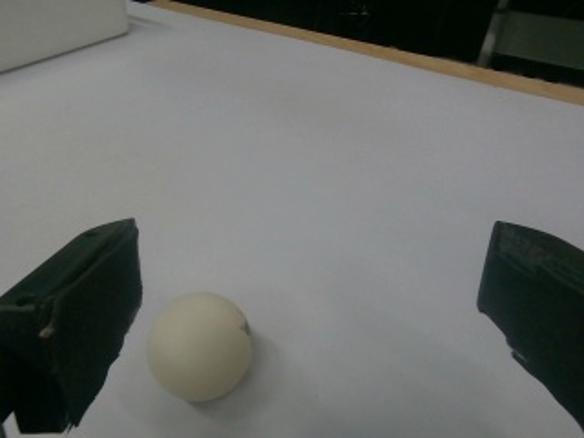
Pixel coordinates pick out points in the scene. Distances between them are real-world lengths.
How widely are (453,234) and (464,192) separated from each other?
46mm

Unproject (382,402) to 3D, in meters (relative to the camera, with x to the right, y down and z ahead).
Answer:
(0.037, 0.075, 0.164)

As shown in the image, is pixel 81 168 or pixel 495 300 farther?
pixel 81 168

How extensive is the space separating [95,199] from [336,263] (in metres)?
0.159

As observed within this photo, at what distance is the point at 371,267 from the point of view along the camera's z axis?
0.218m

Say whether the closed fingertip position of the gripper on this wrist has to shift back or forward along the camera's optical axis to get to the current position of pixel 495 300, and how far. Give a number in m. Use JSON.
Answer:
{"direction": "back", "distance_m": 0.025}

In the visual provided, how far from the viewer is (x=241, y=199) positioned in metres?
0.256

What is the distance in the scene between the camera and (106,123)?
325 mm

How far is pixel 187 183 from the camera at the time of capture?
10.52 inches

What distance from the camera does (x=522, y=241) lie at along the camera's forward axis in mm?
80

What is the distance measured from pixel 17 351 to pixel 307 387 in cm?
12.9

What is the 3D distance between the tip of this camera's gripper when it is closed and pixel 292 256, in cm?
10.9

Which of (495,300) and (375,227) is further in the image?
(375,227)

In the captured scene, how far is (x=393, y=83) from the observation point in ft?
1.340

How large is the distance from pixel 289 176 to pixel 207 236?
0.259 ft

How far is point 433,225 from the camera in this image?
24.7 cm

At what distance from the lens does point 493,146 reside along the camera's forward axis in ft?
1.044

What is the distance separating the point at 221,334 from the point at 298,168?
0.164 meters

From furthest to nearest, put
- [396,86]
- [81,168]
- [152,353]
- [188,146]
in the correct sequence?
1. [396,86]
2. [188,146]
3. [81,168]
4. [152,353]

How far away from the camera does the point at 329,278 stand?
0.211 meters

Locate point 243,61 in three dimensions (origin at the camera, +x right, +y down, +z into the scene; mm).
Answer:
(-55, -177, 442)

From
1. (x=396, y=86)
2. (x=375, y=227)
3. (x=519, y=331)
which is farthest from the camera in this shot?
(x=396, y=86)

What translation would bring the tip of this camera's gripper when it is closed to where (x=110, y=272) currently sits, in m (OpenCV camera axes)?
(-0.038, 0.002, -0.037)

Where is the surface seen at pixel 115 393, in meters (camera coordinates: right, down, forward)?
(-0.073, 0.072, 0.158)

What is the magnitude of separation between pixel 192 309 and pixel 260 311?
0.050 meters

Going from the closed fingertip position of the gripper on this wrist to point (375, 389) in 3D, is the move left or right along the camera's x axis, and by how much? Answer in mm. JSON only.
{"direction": "right", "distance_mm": 32}

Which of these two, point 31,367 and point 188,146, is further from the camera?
point 188,146
